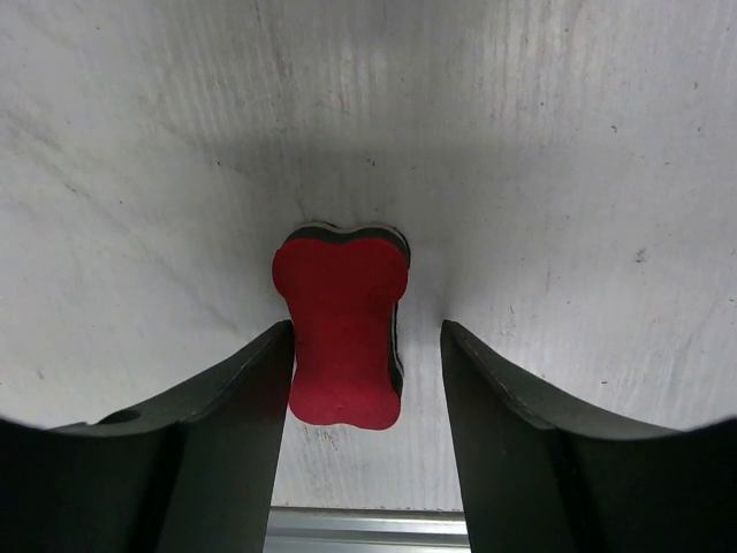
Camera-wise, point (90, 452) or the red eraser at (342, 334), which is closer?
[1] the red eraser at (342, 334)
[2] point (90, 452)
[2] point (90, 452)

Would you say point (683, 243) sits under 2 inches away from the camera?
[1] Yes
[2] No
[2] No

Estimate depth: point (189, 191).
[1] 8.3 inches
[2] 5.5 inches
[2] 5.5 inches

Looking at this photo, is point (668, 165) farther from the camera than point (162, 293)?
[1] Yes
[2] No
[2] No

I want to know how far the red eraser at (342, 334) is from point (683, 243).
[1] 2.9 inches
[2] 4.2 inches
[2] 4.2 inches

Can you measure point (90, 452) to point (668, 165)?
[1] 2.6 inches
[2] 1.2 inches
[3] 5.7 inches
[3] 5.7 inches

